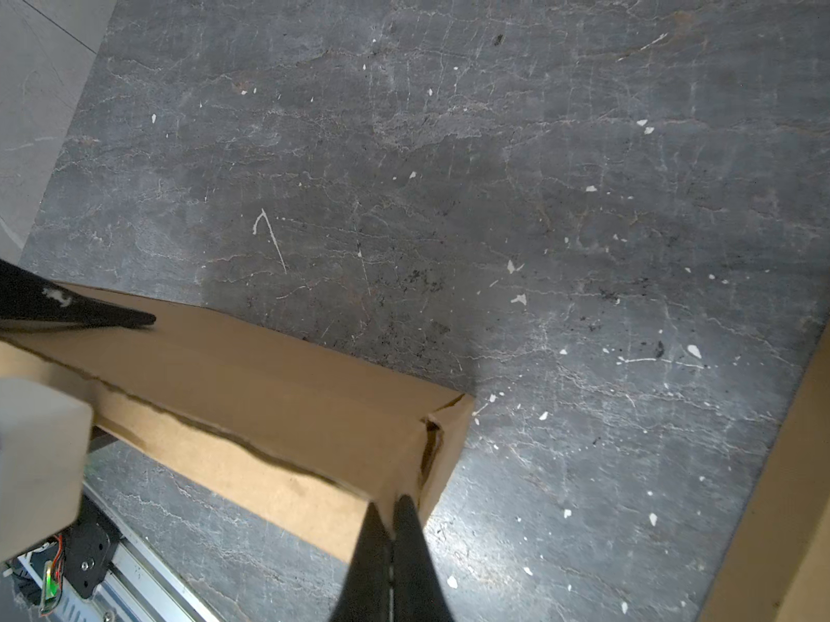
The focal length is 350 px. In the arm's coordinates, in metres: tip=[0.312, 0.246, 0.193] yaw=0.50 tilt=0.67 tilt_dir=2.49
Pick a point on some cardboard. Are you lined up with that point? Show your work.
Cardboard: pixel (784, 577)
Spot straight below the gripper: (413, 479)
Gap right in the image: about 0.161 m
Gap up in the image: about -0.063 m
Image right, in the arm's axes = (cos(yaw), sin(yaw)) = (cos(0.50), sin(0.50)) = (0.878, 0.479)
Image up, in the arm's axes = (-sin(yaw), cos(yaw)) = (-0.479, 0.878)
Move = gap right * image right + gap up * image up = 0.161 * (0.878, 0.479) + (-0.063) * (-0.479, 0.878) = (0.172, 0.022) m
Goal = tip + move = (0.312, 0.246) + (0.172, 0.022) = (0.484, 0.268) m
Length of the move = sqrt(0.172^2 + 0.022^2) = 0.173 m
Lined up (within 0.02 m)? 0.173 >= 0.02, so no
